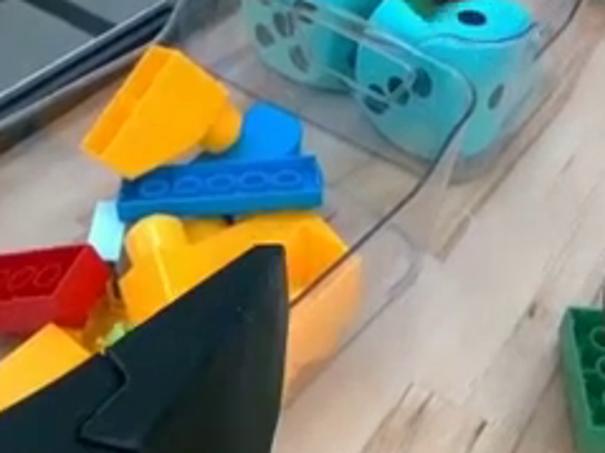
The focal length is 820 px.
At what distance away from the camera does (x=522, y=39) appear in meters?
0.436

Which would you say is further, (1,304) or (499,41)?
(499,41)

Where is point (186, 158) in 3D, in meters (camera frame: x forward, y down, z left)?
(0.425, -0.036, 0.058)

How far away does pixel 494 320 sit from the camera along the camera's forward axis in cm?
41.0

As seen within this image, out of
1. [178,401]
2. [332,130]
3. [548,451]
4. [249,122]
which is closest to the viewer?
[178,401]

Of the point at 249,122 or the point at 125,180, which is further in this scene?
the point at 249,122

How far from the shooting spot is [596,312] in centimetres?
38.2

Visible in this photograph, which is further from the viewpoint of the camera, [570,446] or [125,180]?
[125,180]

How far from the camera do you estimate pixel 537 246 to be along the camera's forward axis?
444 mm

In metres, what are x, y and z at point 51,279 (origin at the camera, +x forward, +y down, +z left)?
(0.376, 0.022, 0.109)

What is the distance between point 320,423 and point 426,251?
116mm

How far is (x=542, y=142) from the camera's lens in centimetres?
50.4

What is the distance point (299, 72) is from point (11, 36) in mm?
1786

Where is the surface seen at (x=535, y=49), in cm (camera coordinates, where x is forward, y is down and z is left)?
(45.3, -10.1, -13.4)

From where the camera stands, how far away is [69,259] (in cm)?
38.5

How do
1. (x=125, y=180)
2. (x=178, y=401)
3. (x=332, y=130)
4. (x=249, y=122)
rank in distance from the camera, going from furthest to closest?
1. (x=332, y=130)
2. (x=249, y=122)
3. (x=125, y=180)
4. (x=178, y=401)

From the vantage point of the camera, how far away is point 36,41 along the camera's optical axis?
210.0 centimetres

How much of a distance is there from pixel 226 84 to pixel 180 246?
0.655ft

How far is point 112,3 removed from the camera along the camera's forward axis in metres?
2.218

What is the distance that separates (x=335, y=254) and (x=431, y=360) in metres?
0.078

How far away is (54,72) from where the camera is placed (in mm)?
506

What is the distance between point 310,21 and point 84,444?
0.453 metres

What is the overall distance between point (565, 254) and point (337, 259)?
0.516 feet
